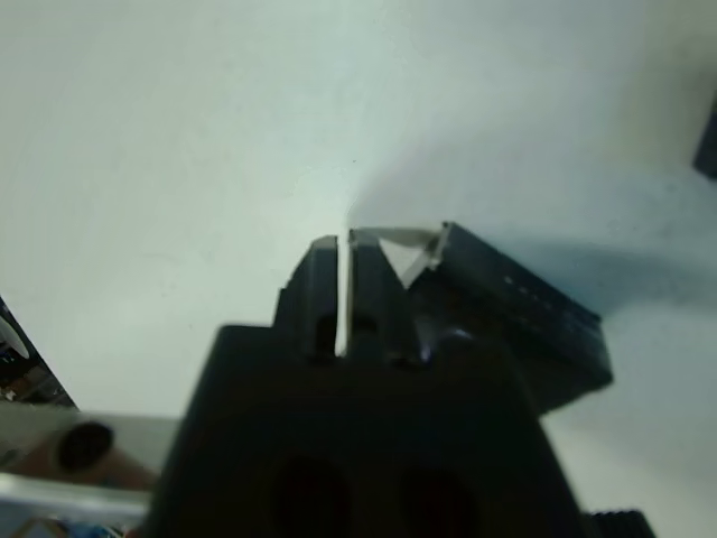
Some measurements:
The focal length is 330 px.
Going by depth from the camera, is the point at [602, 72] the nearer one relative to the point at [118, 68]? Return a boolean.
True
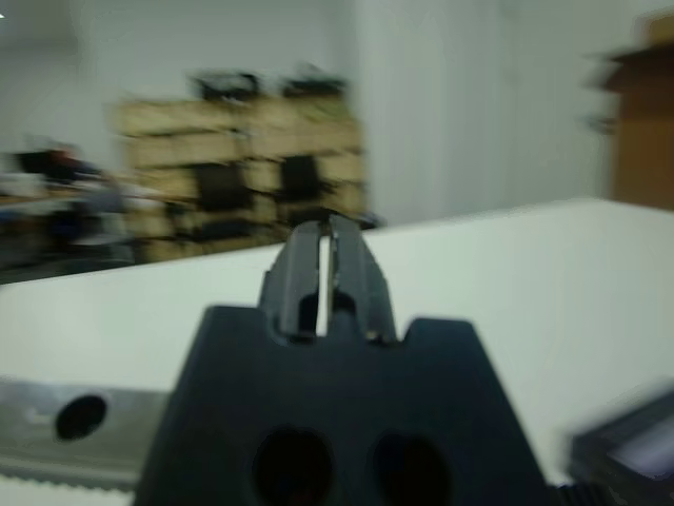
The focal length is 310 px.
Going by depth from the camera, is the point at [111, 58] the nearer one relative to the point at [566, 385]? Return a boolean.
False
